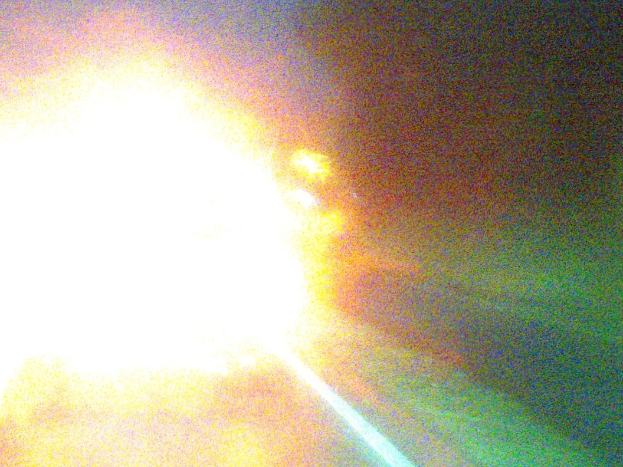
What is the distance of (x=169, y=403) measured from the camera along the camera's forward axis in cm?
1438

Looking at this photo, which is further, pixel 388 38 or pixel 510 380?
pixel 388 38

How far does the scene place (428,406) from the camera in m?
13.9

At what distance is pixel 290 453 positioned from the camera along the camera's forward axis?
11.6m

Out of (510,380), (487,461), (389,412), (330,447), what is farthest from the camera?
(510,380)

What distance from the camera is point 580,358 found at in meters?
20.1

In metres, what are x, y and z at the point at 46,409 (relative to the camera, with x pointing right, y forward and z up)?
(-1.87, 14.22, -1.24)

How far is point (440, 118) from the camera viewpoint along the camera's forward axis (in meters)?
57.8

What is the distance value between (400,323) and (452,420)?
8.64 meters

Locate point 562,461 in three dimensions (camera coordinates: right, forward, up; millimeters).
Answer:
(1330, 10796, -1204)

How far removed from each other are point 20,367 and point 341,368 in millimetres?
4156

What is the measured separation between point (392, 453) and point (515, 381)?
2940mm

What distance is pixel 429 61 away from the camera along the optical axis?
57.4m

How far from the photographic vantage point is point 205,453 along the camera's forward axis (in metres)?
11.9

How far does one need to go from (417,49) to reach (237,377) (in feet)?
142

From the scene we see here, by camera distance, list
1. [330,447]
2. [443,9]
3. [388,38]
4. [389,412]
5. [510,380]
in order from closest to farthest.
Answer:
[330,447], [389,412], [510,380], [443,9], [388,38]

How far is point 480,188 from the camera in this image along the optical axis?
170 ft

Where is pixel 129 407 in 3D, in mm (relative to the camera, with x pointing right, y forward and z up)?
(-1286, 14264, -1222)

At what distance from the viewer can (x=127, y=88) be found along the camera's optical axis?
571 inches

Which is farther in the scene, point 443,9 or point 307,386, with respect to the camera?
point 443,9

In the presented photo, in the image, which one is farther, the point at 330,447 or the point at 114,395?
the point at 114,395

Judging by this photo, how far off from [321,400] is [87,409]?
1.74 m

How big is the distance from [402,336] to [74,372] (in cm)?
636
